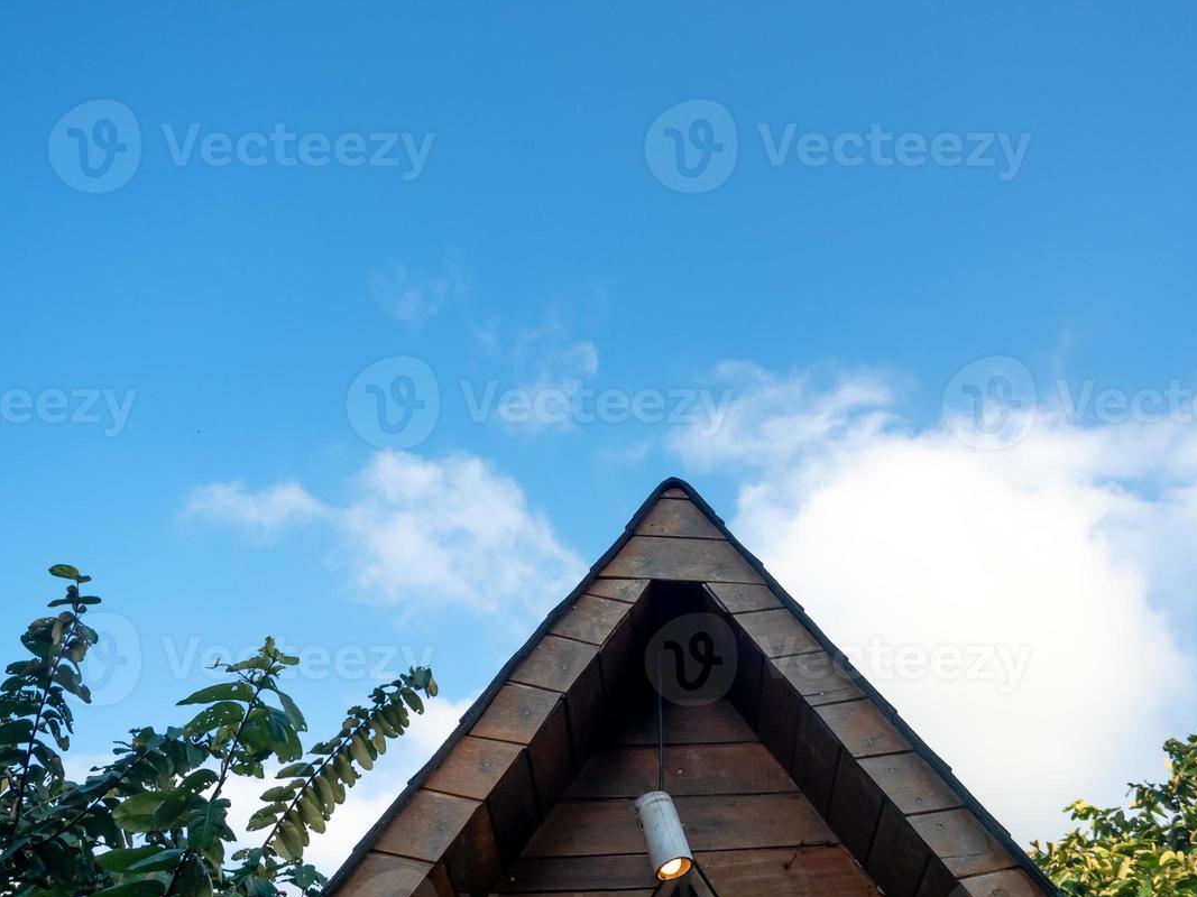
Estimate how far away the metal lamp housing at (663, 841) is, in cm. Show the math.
Opposite edges: (649, 791), (678, 880)
Physical span ≈ 34.2 cm
Apparent span = √((678 − 649)² + (880 − 791)²) = 94 px
Focal length ≈ 930 px
Depth = focal length × physical span / apparent span = 930 × 34.2 / 94 = 338.4 cm
